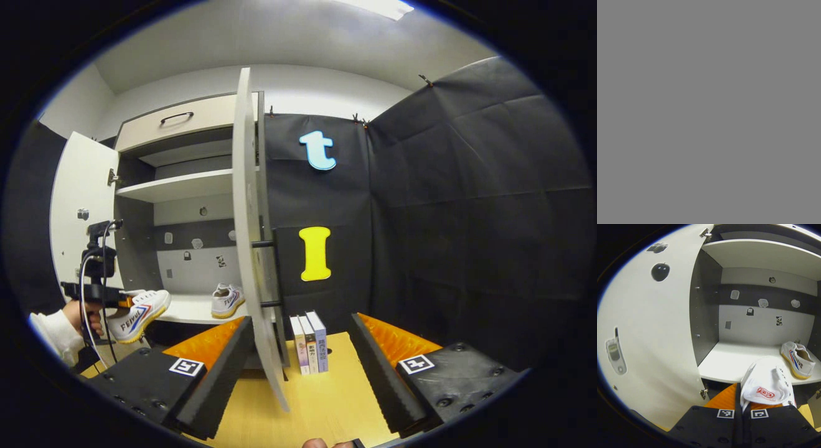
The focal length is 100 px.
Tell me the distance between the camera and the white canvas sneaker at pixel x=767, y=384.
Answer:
10.6 cm
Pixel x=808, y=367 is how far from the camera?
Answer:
14.9 cm
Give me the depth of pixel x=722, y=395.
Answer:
10.4 cm
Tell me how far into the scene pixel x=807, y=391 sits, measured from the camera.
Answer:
20.7 cm
